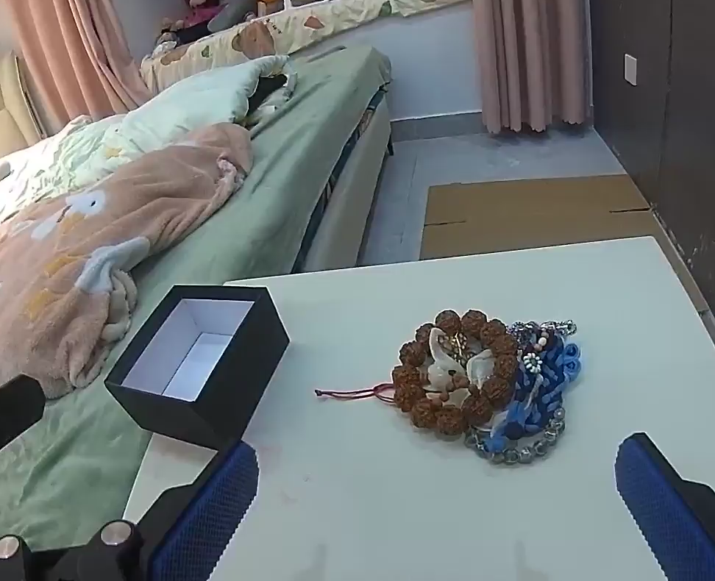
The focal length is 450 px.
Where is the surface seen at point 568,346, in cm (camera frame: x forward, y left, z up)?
(28.6, -14.4, -3.8)

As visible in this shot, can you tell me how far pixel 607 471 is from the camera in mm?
225

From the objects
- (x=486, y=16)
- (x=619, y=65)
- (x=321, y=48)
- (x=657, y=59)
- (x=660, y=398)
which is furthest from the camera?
(x=321, y=48)

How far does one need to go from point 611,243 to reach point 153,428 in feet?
1.445

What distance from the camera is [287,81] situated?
1066 mm

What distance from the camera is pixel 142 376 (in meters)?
0.351

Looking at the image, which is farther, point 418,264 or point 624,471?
point 418,264

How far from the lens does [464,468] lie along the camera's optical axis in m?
0.260

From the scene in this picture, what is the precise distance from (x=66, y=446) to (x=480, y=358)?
1.288ft

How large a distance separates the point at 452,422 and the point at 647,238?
0.275 m

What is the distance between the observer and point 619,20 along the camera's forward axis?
1.078m

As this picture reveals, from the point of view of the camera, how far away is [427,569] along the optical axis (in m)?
0.216

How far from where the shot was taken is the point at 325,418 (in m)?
0.318

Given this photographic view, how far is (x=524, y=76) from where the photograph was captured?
1473 millimetres

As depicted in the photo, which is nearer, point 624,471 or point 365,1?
point 624,471

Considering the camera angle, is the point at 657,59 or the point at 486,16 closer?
the point at 657,59

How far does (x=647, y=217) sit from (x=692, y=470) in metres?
1.134

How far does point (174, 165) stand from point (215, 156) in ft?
0.245

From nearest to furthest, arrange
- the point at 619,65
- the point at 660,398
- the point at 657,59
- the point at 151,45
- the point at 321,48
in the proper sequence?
the point at 660,398 → the point at 657,59 → the point at 619,65 → the point at 321,48 → the point at 151,45

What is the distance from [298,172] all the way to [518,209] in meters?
0.773

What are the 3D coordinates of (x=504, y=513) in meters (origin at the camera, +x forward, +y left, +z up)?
(0.229, -0.081, -0.129)

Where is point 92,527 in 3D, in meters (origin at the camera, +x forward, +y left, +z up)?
(0.284, 0.224, -0.183)

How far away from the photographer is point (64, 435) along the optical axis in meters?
0.366
